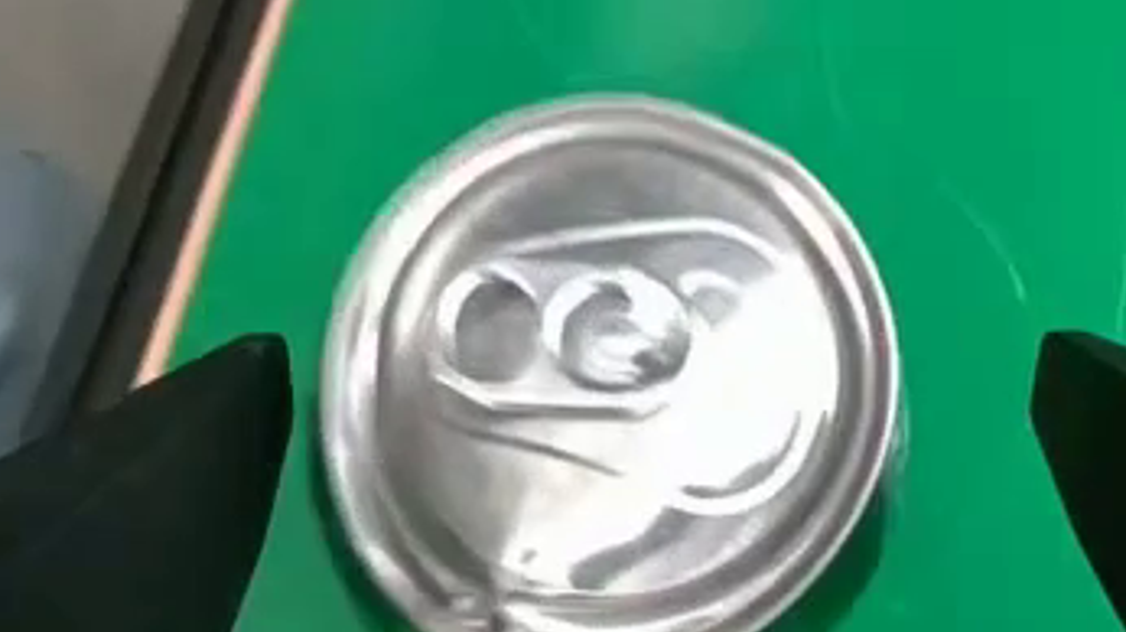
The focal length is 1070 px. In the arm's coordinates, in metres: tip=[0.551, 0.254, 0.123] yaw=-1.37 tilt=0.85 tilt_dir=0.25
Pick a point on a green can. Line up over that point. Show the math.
Green can: at (616, 386)
Going straight down, the gripper lands at: (685, 391)
Offset right in the image ≈ -0.007 m
Offset up in the image ≈ -0.003 m
Image right, in the arm's axes = (cos(yaw), sin(yaw)) = (cos(-1.37), sin(-1.37)) = (0.199, -0.980)
Image up, in the arm's axes = (-sin(yaw), cos(yaw)) = (0.980, 0.199)
Move = offset right × image right + offset up × image up = -0.007 × (0.199, -0.980) + (-0.003) × (0.980, 0.199) = (-0.004, 0.006) m
Goal = tip + move = (0.551, 0.254) + (-0.004, 0.006) = (0.547, 0.260) m
Distance to move = √((-0.004)² + 0.006²) = 0.007 m
Lined up to begin with (within 0.02 m)? 0.007 < 0.02, so yes
